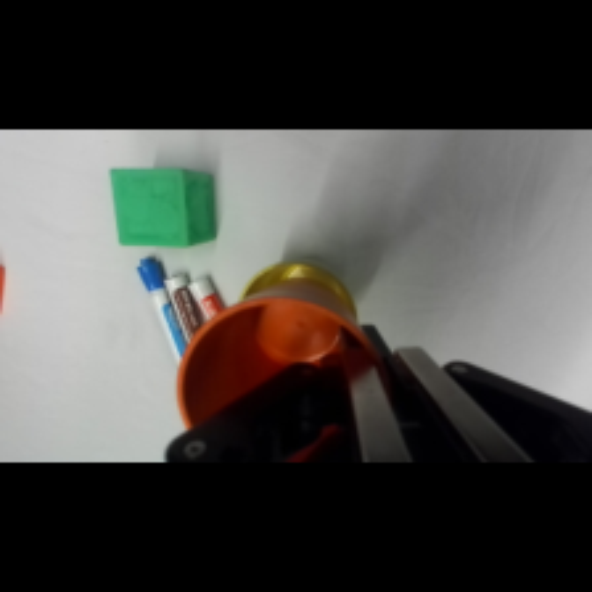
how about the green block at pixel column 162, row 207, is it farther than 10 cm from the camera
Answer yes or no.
Yes.
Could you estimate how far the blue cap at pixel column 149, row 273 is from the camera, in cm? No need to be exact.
28 cm.
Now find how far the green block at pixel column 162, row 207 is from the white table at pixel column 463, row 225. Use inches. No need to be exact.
9 in.
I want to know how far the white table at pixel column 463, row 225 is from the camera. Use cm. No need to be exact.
25 cm.
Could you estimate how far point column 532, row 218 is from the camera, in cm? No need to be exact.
24 cm.
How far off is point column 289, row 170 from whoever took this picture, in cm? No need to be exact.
26 cm.
